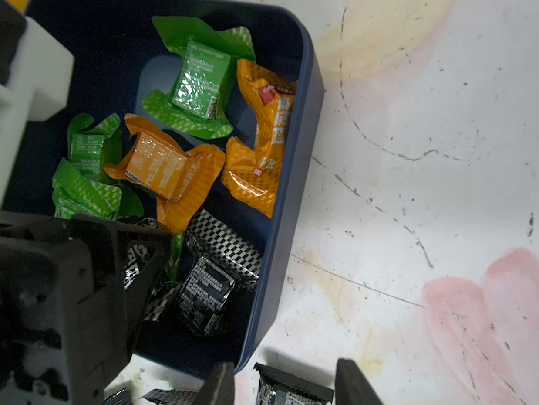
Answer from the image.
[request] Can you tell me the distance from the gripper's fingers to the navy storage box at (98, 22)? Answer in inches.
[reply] 9.9 in
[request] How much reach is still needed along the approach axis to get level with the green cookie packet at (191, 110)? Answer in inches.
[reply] 5.6 in
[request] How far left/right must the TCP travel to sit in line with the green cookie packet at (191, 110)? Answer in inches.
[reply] left 2.4 in
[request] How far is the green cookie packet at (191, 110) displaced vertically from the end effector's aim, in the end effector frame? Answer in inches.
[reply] up 2.2 in
